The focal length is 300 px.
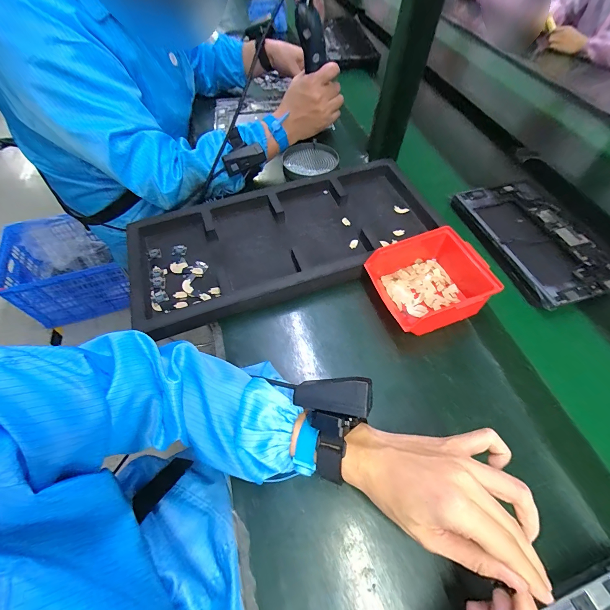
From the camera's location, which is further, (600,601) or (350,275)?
(350,275)

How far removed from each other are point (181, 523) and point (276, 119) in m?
0.635

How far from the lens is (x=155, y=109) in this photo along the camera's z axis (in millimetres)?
543

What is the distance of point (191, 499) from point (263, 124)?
0.608 m

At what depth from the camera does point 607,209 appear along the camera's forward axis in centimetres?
83.5

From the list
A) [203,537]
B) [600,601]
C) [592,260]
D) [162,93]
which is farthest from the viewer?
[162,93]

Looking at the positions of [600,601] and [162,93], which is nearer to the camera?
[600,601]

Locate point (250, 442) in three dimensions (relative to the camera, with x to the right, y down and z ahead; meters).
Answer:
(-0.049, 0.125, 0.277)

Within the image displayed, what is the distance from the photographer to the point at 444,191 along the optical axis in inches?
24.13

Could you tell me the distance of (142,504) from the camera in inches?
15.14

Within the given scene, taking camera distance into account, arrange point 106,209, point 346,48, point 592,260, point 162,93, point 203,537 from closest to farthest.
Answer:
point 203,537, point 592,260, point 162,93, point 106,209, point 346,48

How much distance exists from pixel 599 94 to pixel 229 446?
149.9 centimetres

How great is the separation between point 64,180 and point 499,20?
6.150 ft

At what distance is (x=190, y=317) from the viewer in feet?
1.308

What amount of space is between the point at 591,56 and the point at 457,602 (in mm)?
1423

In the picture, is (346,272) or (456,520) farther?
(346,272)

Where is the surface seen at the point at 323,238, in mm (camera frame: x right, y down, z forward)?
(29, -104, 480)

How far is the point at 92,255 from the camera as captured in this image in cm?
125.0

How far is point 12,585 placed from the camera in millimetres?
179

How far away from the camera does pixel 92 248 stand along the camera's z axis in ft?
4.152

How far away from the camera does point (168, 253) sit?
0.491m

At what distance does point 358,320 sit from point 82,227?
1318 mm

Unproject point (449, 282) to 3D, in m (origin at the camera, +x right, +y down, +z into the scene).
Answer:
(0.216, -0.033, 0.452)
